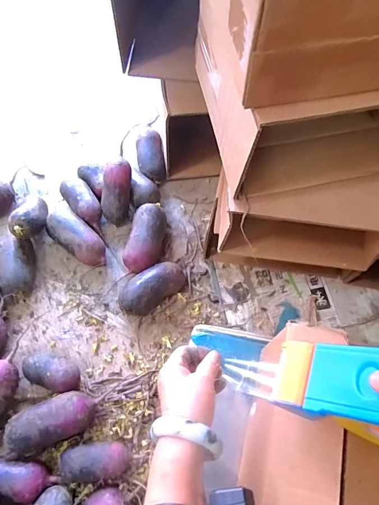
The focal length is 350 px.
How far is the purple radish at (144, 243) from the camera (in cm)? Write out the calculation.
Edges: (158, 203), (136, 273)
True span ≈ 14.6 cm
Apparent span = √((158 - 136)² + (273 - 203)²) = 73 px
Distance = focal length × true span / apparent span = 350 × 14.6 / 73 = 70.0 cm
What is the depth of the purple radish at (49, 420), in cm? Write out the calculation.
Edges: (3, 442), (95, 404)
True span ≈ 15.7 cm
Apparent span = √((95 - 3)² + (442 - 404)²) = 100 px
Distance = focal length × true span / apparent span = 350 × 15.7 / 100 = 55.0 cm
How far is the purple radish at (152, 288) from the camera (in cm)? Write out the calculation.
Edges: (120, 309), (181, 267)
True span ≈ 13.8 cm
Apparent span = √((181 - 120)² + (309 - 267)²) = 74 px
Distance = focal length × true span / apparent span = 350 × 13.8 / 74 = 65.3 cm
